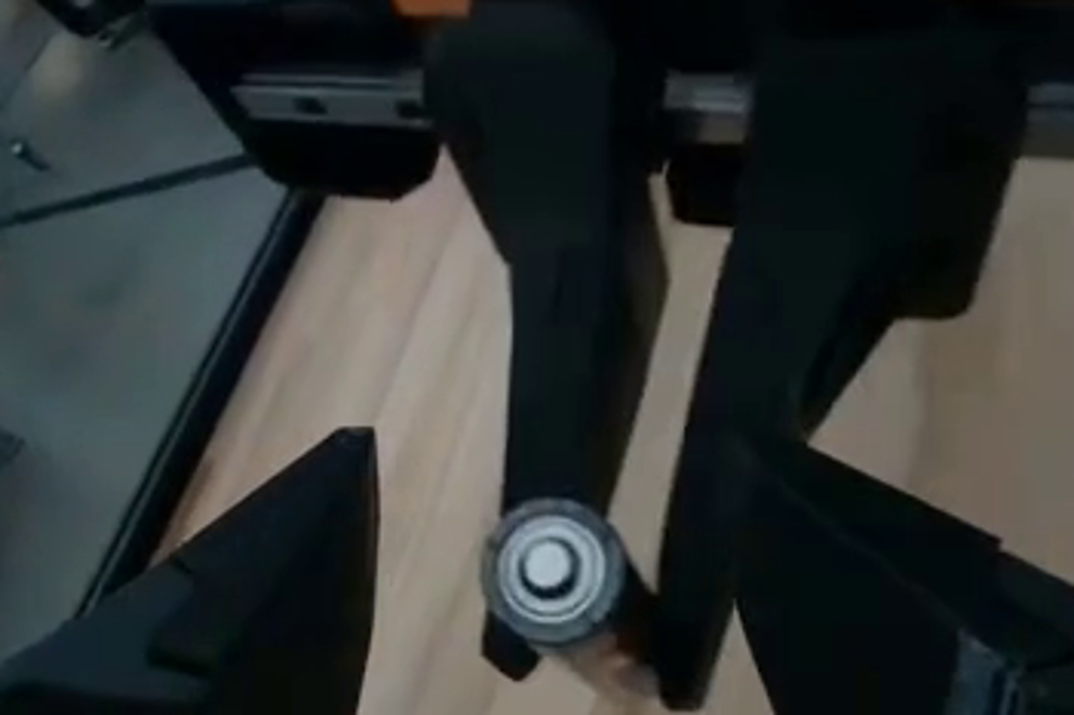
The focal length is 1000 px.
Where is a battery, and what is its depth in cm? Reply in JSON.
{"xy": [572, 599], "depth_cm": 9.2}
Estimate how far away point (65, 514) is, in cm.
232.1
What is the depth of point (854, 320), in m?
0.121
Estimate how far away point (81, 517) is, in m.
2.273
